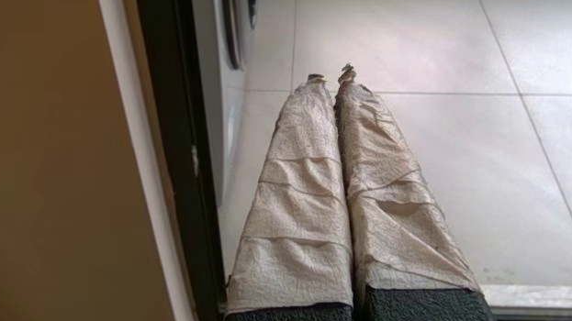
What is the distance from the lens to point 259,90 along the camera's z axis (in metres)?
1.81

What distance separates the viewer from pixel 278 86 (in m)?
1.81

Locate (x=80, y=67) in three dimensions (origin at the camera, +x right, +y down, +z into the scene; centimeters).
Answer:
(-13.9, -6.3, 39.9)

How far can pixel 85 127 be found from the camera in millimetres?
433

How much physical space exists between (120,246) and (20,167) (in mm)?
124

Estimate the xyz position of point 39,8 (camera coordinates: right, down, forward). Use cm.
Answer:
(-15.3, -9.5, 36.3)

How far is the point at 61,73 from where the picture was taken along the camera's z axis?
1.308 feet

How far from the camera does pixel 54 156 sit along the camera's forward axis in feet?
1.46

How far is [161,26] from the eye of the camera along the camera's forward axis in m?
0.47

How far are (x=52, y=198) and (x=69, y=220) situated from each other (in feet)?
0.10

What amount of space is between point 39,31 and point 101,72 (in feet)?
0.16

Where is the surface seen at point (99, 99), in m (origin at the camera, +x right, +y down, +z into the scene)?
(-0.133, -0.044, 0.420)

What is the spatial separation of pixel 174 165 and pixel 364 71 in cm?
131.9

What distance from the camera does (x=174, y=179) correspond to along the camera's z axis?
59.6 centimetres

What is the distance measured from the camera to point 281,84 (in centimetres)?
181.3

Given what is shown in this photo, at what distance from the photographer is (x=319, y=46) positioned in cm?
201.1

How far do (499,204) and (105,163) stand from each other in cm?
114.2
